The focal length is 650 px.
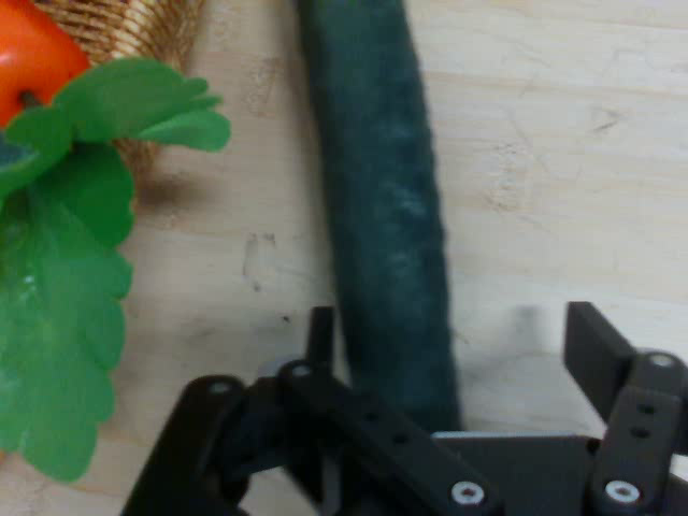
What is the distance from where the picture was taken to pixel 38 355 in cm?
15.4

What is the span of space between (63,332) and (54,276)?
1.4 centimetres

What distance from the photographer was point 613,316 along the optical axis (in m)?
0.216

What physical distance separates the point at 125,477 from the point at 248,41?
6.49 inches

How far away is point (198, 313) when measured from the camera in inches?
9.18

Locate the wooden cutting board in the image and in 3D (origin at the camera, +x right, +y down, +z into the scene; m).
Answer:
[558, 161], at (0.074, -0.033, 0.227)

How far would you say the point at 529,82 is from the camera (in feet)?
0.765

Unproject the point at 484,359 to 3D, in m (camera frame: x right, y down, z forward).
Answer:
(0.047, 0.034, 0.218)

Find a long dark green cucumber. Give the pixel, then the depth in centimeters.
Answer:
(382, 215), 20.3 centimeters

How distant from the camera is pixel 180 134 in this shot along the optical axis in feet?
0.536

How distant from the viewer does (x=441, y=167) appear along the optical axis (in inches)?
9.12

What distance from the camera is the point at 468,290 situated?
0.731ft

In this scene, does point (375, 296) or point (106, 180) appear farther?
point (375, 296)

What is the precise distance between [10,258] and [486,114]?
0.159 meters

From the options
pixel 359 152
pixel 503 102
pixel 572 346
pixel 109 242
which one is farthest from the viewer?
pixel 503 102

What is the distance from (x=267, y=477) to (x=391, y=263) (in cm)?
8.5

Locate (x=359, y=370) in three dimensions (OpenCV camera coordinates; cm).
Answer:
(0.5, 3.6, 20.8)

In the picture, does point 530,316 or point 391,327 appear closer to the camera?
point 391,327

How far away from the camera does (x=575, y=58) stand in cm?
23.3
